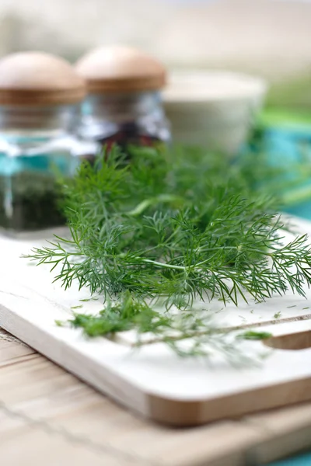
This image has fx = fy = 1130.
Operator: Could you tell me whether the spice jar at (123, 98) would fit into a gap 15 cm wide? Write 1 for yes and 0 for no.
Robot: 1
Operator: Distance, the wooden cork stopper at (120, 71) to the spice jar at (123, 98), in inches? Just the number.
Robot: 0.8
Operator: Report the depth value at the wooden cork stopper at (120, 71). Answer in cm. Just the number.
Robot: 70.2
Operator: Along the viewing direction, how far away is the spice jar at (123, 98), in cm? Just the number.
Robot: 71.6
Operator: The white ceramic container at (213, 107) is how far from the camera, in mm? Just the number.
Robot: 783
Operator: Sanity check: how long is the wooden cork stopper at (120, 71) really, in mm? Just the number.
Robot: 56
